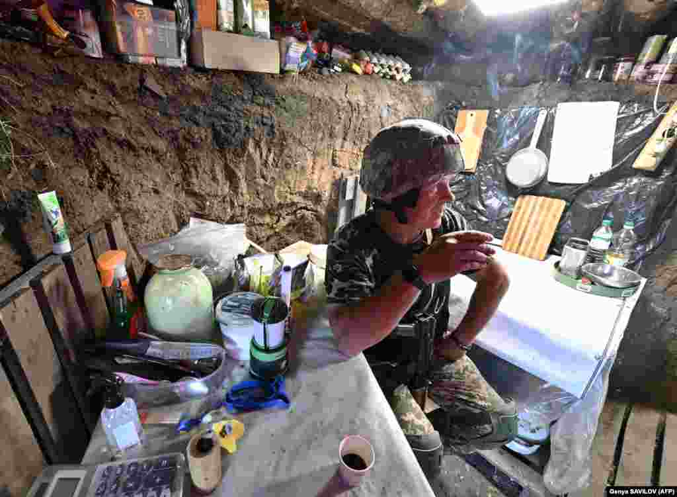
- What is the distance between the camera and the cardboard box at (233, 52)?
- Around 1.230 m.
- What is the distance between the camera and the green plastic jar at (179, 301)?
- Around 0.856 m.
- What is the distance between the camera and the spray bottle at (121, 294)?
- Around 0.881 m.
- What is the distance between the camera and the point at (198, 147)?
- Around 1.245 m.
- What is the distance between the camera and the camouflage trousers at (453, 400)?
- Around 1.163 m.
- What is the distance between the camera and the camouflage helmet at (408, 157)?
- Around 0.955 m.
